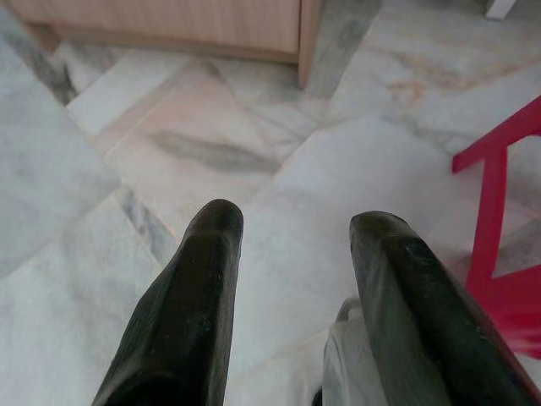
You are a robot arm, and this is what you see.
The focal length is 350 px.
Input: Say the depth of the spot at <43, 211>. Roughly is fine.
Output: about 0.63 m
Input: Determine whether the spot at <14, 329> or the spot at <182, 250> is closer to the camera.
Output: the spot at <182, 250>
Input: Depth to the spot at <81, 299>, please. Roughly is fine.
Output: about 0.57 m
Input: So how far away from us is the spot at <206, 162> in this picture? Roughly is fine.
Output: about 0.65 m
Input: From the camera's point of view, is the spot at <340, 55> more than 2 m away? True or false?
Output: false
